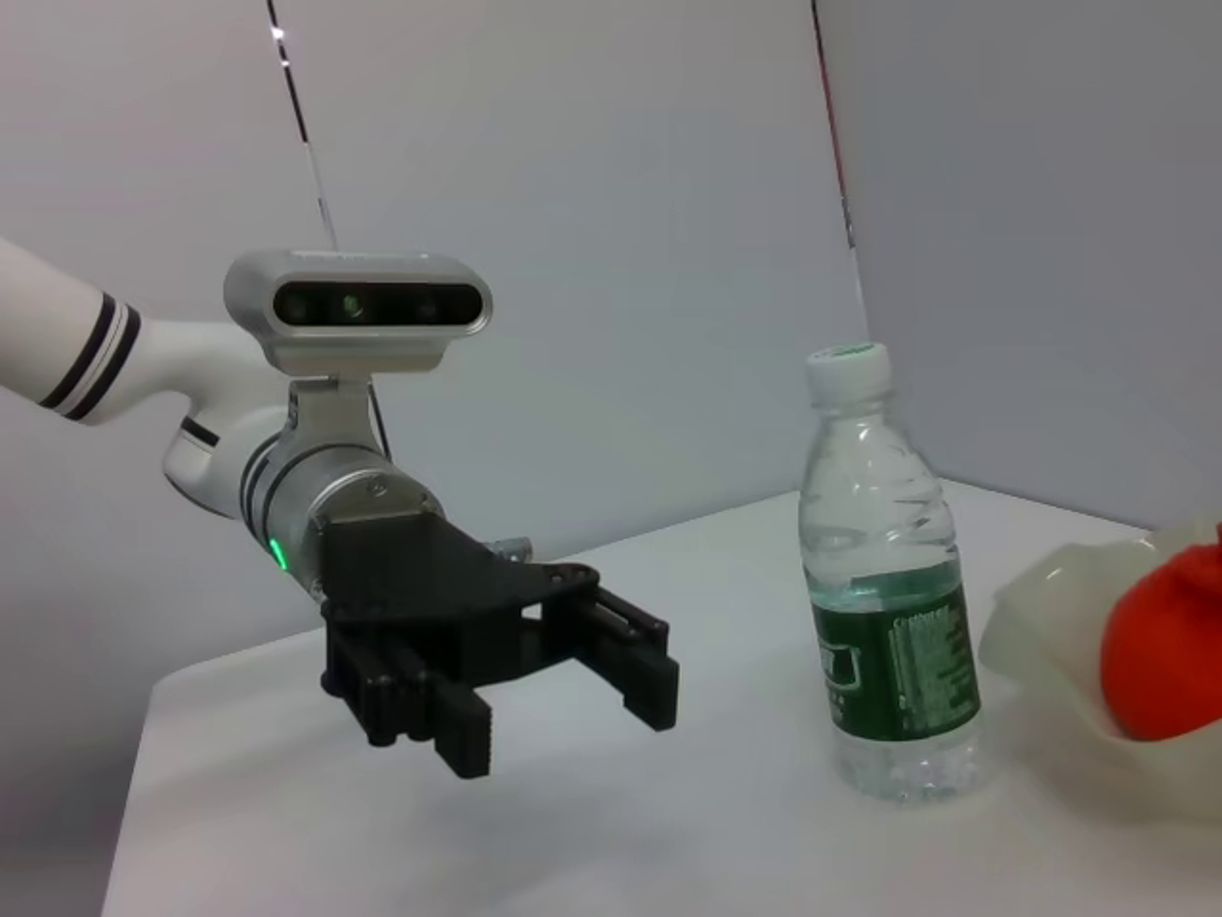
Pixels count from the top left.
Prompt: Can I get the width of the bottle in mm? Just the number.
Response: 57

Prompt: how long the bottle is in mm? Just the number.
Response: 178

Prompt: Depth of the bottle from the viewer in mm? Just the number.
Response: 430

